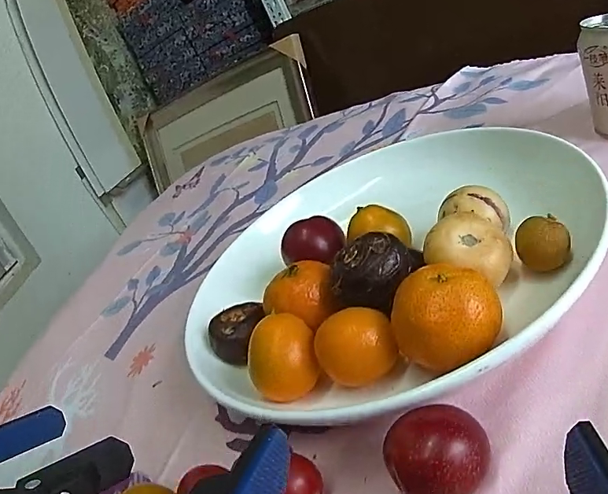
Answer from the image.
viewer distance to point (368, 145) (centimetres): 49
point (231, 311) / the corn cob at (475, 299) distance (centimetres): no corn cob in this image
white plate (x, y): (505, 164)
